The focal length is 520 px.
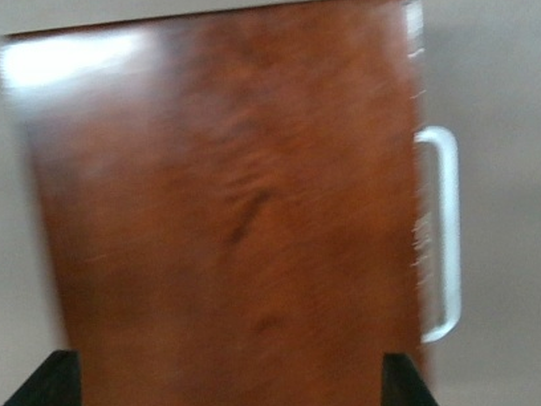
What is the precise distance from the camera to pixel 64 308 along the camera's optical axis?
14.16 inches

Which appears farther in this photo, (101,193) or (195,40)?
(101,193)

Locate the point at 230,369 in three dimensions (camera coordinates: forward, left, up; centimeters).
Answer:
(36.4, 2.9, -11.7)

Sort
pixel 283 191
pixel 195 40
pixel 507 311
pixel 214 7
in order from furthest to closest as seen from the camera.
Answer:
pixel 507 311 > pixel 214 7 > pixel 283 191 > pixel 195 40

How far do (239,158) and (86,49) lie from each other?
0.117m

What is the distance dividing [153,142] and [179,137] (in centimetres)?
1.8

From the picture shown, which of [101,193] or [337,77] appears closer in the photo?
[337,77]

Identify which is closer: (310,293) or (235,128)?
(235,128)

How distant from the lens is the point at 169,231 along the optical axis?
13.44 inches

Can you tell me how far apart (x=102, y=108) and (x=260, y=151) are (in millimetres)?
104

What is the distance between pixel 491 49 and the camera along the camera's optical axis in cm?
50.3

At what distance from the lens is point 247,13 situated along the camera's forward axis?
0.306 m

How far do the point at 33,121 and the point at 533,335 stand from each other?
543 millimetres

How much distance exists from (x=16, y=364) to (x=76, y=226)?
1.181 feet

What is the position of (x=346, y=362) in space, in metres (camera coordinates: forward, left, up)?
(0.361, -0.053, -0.111)

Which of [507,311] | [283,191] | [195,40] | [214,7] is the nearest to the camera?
[195,40]

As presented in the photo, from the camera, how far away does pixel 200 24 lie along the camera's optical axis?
30.8 centimetres

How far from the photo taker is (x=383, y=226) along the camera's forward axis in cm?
33.6

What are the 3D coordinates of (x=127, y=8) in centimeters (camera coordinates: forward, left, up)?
(50.7, 14.4, 19.6)

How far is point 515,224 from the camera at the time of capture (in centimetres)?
54.4

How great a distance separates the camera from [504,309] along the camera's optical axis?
1.858ft

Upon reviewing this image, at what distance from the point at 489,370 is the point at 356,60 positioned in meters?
0.433

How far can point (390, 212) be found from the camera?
1.097 feet
